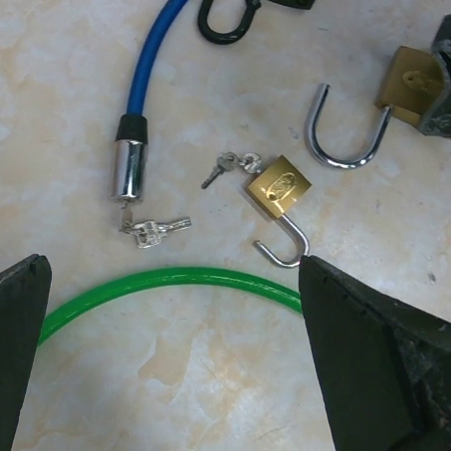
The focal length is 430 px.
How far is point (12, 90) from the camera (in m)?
0.32
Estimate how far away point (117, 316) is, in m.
0.29
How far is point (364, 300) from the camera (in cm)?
10.2
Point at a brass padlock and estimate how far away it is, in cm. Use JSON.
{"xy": [279, 186], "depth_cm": 30.2}
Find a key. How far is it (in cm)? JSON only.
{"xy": [226, 162], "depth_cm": 31.3}
